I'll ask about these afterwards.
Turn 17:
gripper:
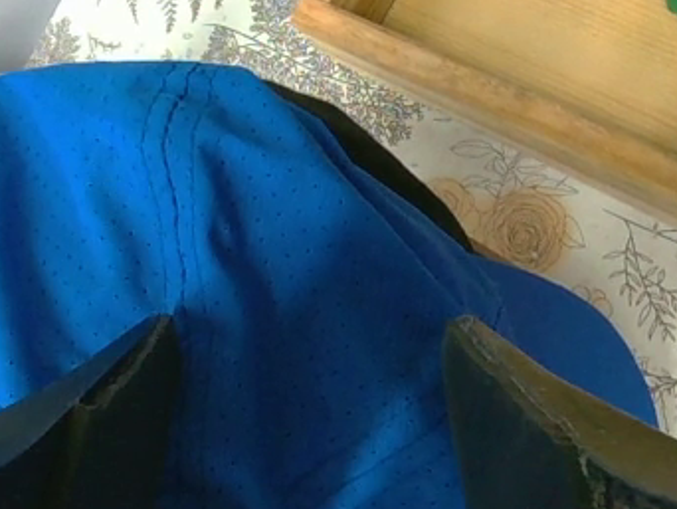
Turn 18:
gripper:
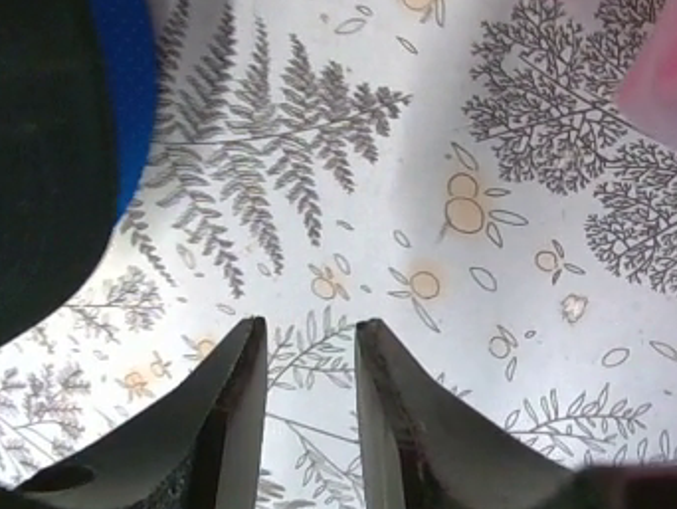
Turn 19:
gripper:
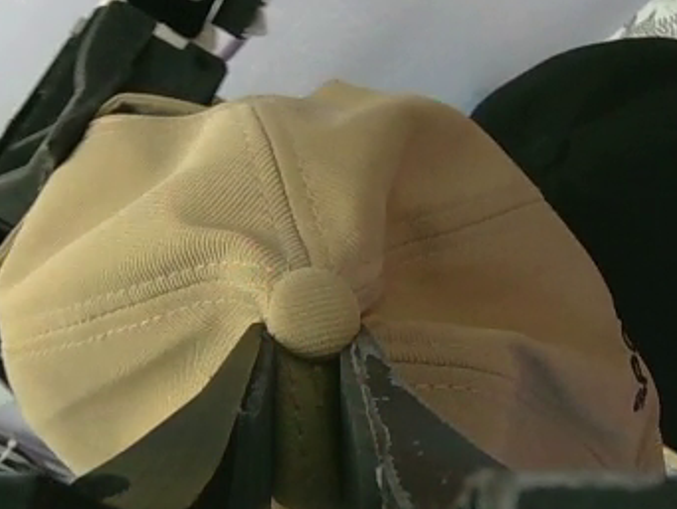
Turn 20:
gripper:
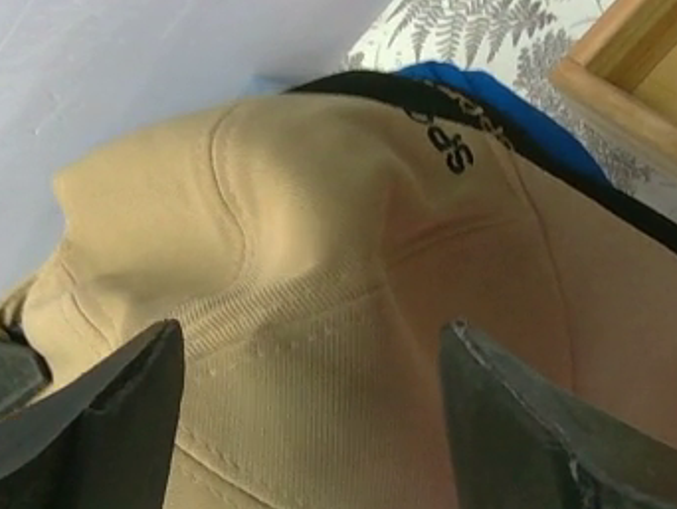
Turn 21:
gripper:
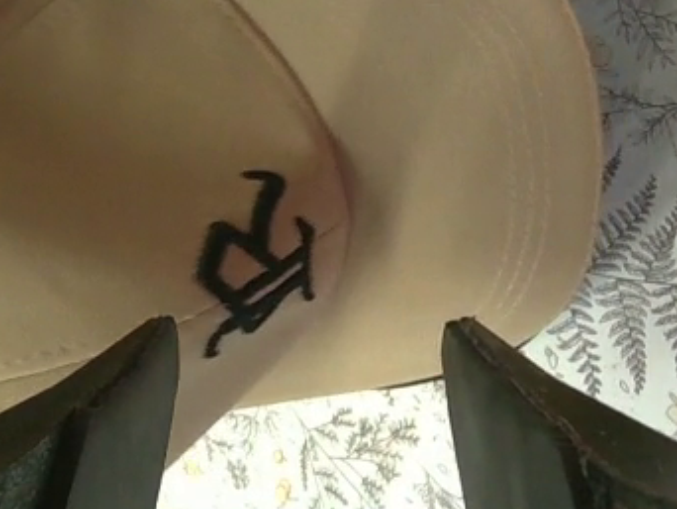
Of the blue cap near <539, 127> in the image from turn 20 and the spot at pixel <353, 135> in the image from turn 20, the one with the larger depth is the blue cap near <539, 127> in the image from turn 20.
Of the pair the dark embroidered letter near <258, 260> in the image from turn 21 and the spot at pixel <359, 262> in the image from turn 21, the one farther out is the spot at pixel <359, 262> in the image from turn 21.
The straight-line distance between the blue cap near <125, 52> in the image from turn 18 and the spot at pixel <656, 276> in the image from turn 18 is 16.2 cm.
